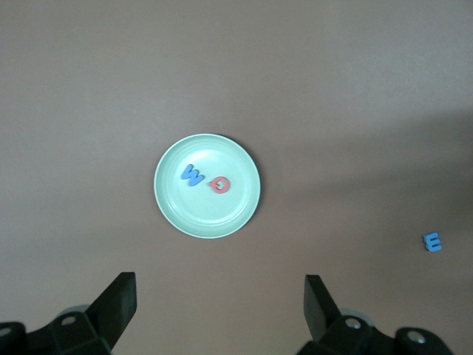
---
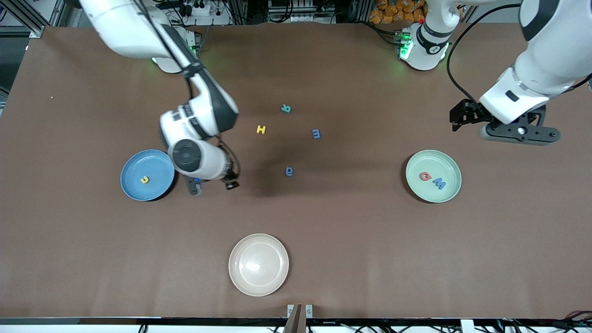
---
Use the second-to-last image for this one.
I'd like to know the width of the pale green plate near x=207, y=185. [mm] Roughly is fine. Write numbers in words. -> Two hundred four millimetres
